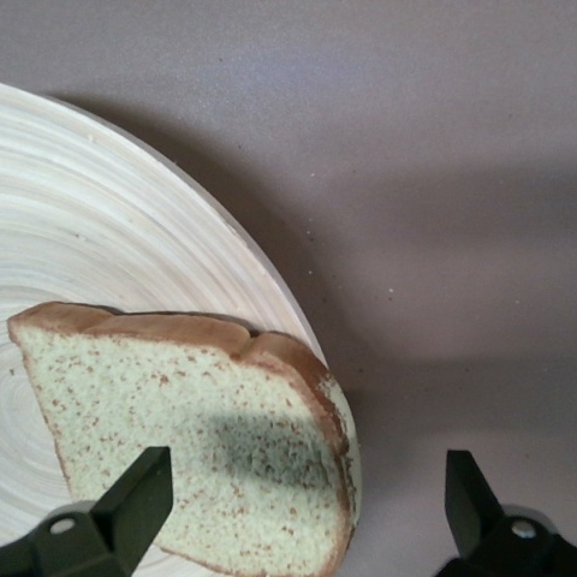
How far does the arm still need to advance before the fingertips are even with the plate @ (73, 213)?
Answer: The plate @ (73, 213) is 0.020 meters ahead.
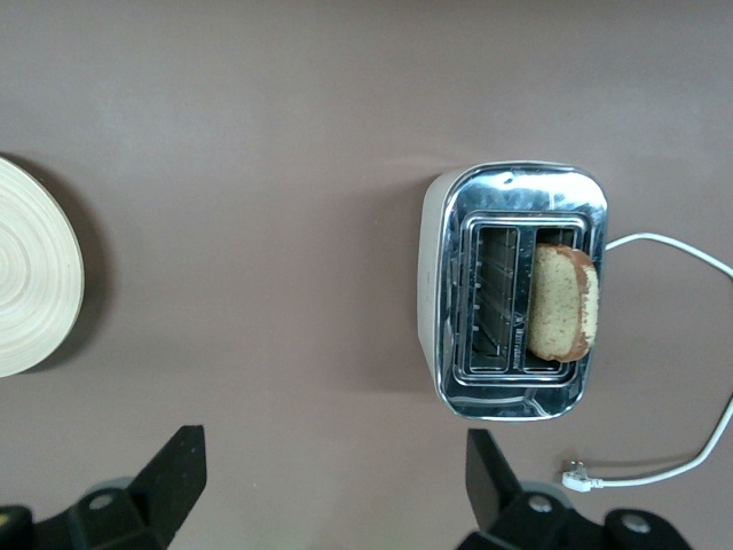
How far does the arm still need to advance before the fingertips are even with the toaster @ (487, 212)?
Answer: The toaster @ (487, 212) is 0.242 meters ahead.
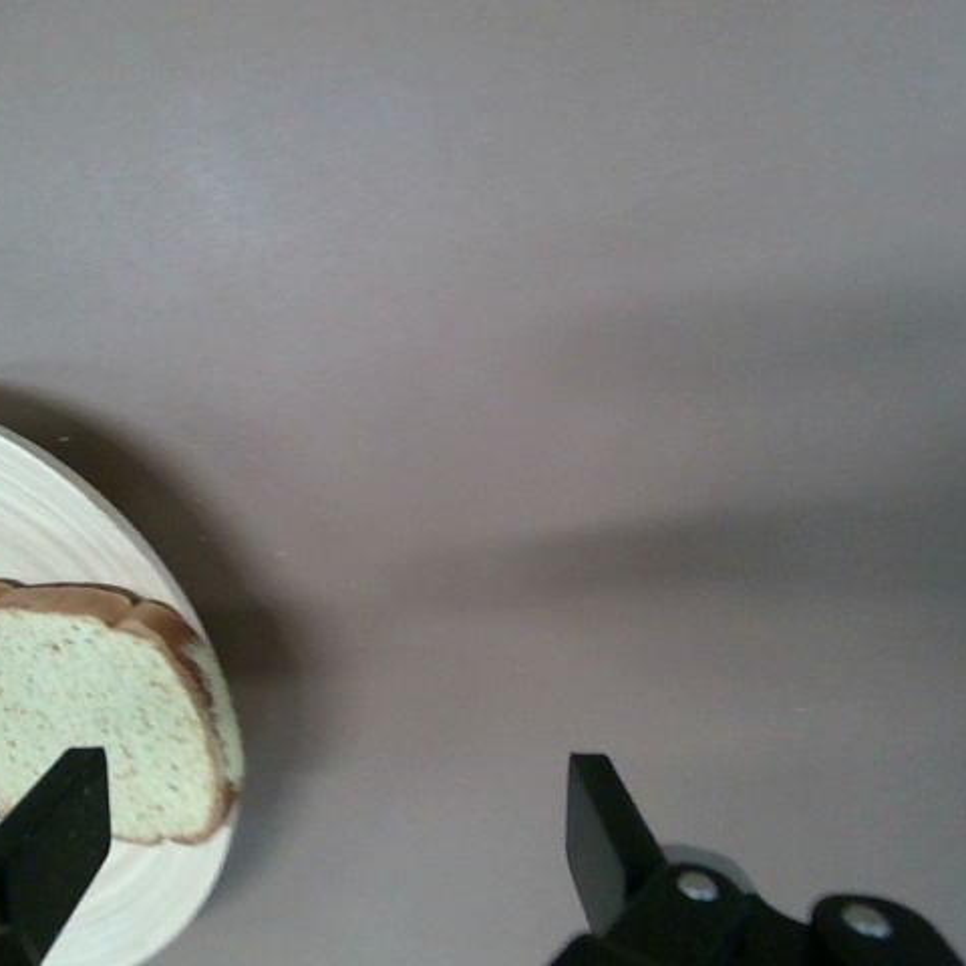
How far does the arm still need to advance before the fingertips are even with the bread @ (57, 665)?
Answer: The bread @ (57, 665) is 0.143 meters ahead.
